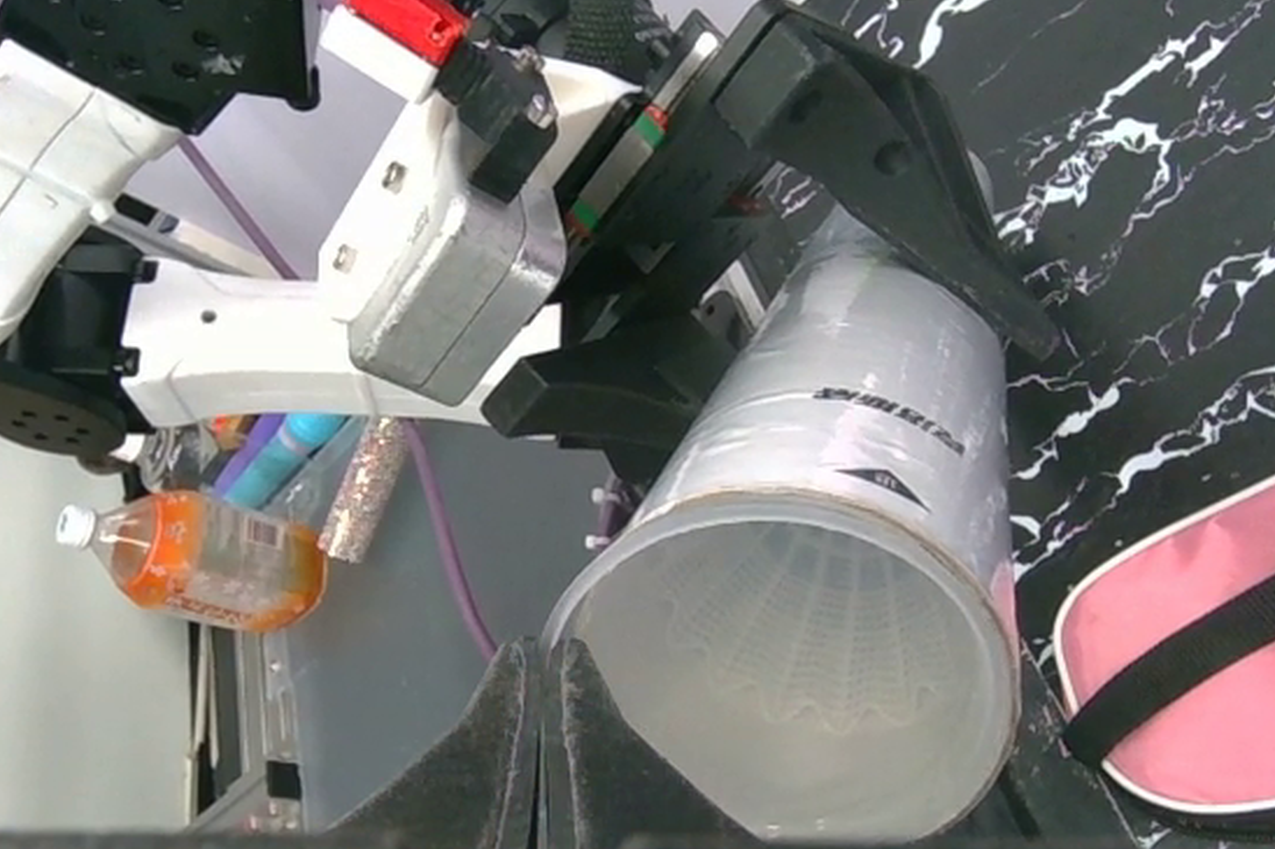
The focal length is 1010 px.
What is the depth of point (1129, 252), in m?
0.429
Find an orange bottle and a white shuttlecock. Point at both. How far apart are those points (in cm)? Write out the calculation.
Orange bottle: pixel (198, 557), depth ≈ 76.2 cm
White shuttlecock: pixel (801, 645), depth ≈ 17.4 cm
Offset across the image ≈ 31.4 cm
Depth offset = 76.2 - 17.4 = 58.8 cm
Straight-line distance = sqrt(offset across the image^2 + depth offset^2) = sqrt(31.4^2 + 58.8^2) = 66.7 cm
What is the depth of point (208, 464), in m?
1.008
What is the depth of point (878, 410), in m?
0.169
